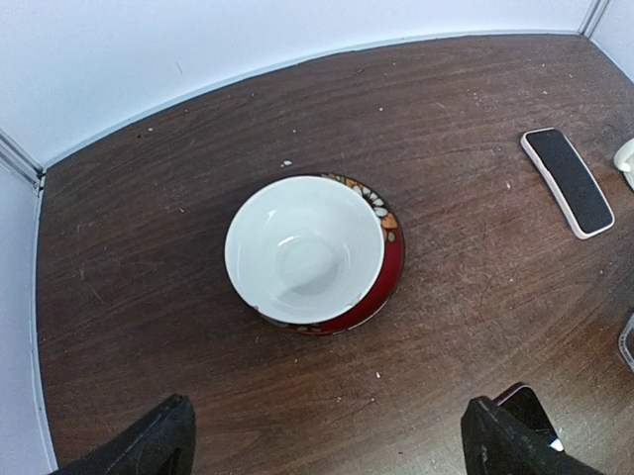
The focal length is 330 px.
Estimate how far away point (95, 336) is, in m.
0.29
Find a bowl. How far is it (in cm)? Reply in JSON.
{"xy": [304, 246], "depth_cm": 28.8}
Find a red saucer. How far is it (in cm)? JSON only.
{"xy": [394, 251], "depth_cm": 29.1}
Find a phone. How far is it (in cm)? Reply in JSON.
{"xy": [571, 182], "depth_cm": 32.2}
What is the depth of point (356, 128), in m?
0.38
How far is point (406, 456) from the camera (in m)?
0.24
